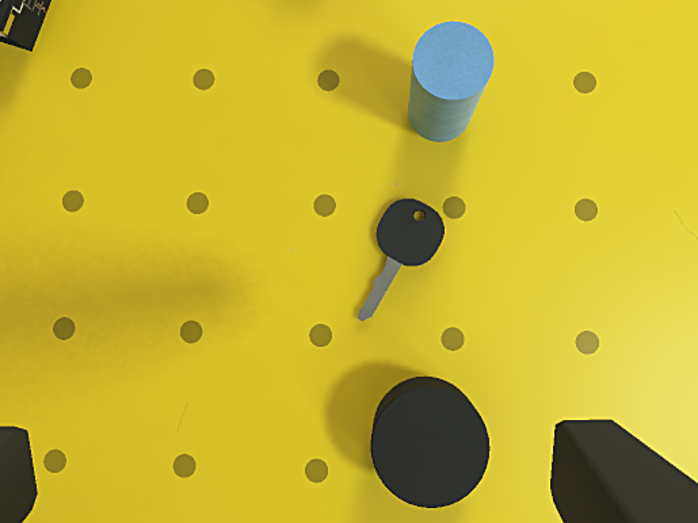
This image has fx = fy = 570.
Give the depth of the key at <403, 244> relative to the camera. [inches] About 7.7 in from the camera.
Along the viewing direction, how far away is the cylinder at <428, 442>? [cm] Its depth is about 17.2 cm.
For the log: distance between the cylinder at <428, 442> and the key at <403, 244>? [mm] Estimated: 64 mm.
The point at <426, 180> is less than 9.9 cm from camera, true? No.
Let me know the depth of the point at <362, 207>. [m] The depth is 0.200 m.
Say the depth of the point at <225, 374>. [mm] It's about 200 mm away.
